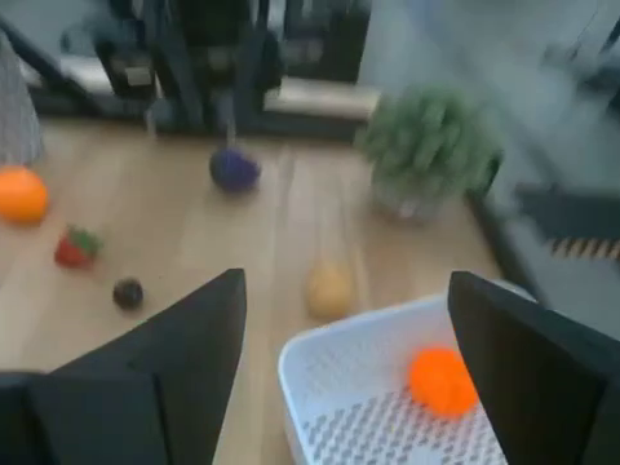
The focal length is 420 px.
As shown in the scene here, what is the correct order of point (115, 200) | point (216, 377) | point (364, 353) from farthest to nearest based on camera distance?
point (115, 200)
point (364, 353)
point (216, 377)

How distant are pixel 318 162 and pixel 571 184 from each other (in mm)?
2144

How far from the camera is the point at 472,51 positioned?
11.783 ft

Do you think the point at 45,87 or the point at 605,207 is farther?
the point at 605,207

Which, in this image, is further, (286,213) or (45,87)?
(45,87)

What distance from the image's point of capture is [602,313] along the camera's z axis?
1.557 metres

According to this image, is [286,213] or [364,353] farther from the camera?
[286,213]

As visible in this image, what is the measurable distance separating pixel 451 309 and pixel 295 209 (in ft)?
1.266

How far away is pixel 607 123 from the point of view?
111.89 inches

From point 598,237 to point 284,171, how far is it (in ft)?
6.242

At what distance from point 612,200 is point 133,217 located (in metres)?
2.410

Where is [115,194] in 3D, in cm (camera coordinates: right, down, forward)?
(-21.9, -4.3, 47.0)

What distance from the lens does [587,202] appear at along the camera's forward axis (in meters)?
2.085

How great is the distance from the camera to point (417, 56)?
10.948ft

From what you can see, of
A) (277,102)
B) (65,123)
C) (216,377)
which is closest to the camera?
(216,377)

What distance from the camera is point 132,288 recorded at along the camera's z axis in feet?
1.163

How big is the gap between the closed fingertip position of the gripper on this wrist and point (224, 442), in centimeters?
23.6

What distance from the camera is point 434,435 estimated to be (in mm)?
310

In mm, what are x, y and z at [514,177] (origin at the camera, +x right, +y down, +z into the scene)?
(1069, -288, 2188)

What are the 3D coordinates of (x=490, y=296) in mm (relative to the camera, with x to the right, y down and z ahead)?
(38, 14, 89)

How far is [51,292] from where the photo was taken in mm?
364

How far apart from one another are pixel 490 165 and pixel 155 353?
48.4 cm

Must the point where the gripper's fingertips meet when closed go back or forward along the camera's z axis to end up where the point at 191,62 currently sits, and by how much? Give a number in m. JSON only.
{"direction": "forward", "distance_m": 0.207}

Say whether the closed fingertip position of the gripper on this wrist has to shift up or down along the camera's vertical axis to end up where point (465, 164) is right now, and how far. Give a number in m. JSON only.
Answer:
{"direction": "up", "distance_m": 0.086}

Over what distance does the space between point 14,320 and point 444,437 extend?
1.157 feet

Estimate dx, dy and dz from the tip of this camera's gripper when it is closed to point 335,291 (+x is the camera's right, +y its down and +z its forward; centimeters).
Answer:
(1.2, 3.4, 26.1)

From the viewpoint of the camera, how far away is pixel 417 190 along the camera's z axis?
44.3cm
